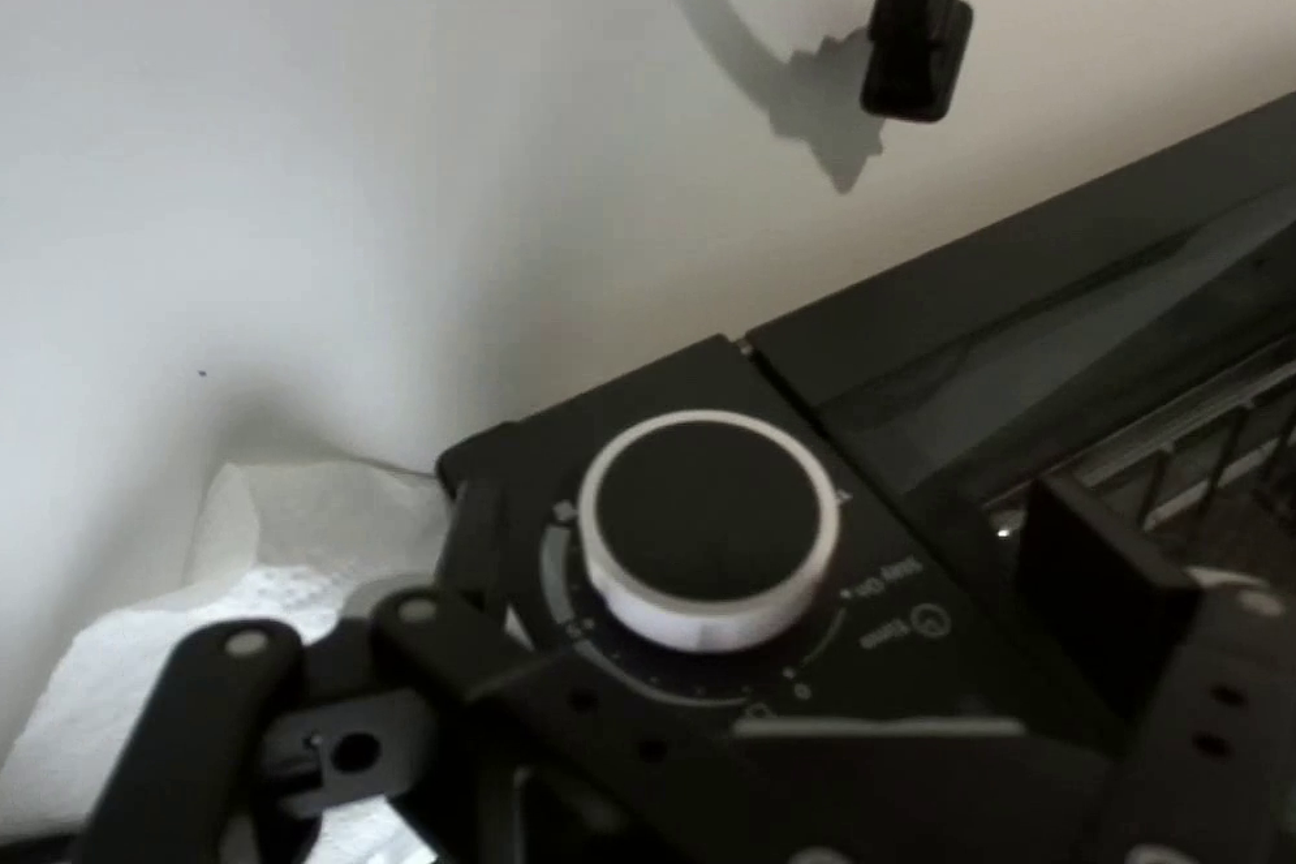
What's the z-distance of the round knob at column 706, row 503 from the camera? 16.0 cm.
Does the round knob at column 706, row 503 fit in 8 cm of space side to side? Yes.
